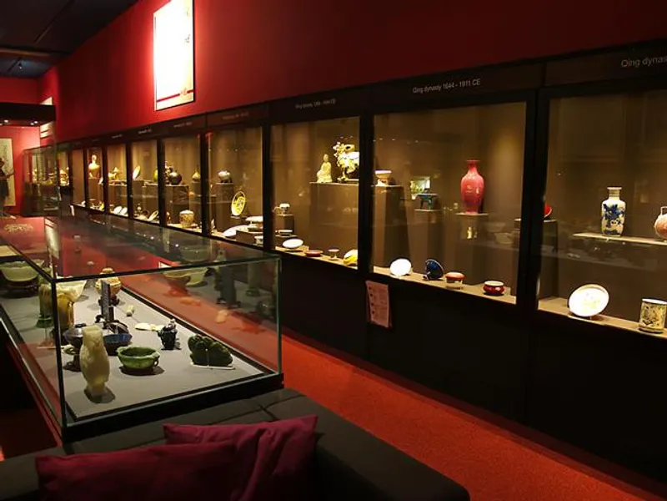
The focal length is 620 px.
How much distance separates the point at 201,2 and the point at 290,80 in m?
1.96

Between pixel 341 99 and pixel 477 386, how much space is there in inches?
80.6

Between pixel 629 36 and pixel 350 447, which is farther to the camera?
pixel 629 36

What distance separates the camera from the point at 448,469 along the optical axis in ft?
9.02

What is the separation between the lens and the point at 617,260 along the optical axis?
3072 millimetres

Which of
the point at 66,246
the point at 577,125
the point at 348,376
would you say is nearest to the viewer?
the point at 66,246

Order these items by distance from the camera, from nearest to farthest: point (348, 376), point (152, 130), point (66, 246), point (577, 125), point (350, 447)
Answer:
point (350, 447) < point (66, 246) < point (577, 125) < point (348, 376) < point (152, 130)

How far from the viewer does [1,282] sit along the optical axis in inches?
116

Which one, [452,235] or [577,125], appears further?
[452,235]

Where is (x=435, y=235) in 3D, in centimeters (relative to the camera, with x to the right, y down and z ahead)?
(67, -10, 405)

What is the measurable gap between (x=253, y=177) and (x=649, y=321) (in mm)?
3663

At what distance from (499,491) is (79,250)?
1.95 meters

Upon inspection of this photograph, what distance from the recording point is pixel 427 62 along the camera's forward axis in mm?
3590

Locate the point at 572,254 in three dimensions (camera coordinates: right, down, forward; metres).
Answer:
(1.24, 0.02, 3.20)

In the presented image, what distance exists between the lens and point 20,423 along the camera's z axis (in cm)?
293

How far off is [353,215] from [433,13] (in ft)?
4.93

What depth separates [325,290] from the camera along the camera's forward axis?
4.55 meters

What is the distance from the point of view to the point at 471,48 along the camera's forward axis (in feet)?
10.9

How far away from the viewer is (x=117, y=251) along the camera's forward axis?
233cm

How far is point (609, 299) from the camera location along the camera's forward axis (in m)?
3.08

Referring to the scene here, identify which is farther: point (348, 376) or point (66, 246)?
point (348, 376)

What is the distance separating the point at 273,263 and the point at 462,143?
2.02m

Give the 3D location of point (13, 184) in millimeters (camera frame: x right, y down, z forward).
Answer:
(-5475, -1121, 10570)
